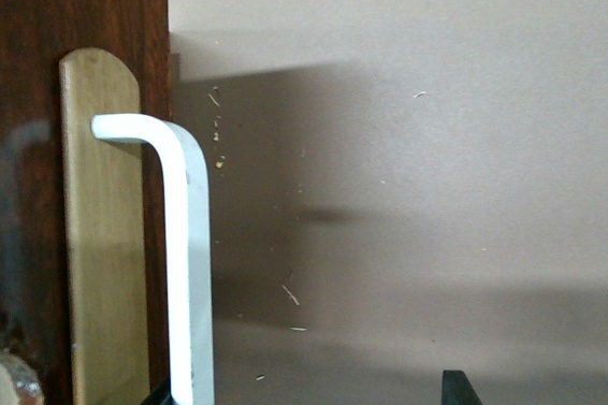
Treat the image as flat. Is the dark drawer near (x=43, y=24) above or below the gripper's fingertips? Above.
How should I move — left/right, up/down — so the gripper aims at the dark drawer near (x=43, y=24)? Left 0.081 metres, then up 0.125 metres.
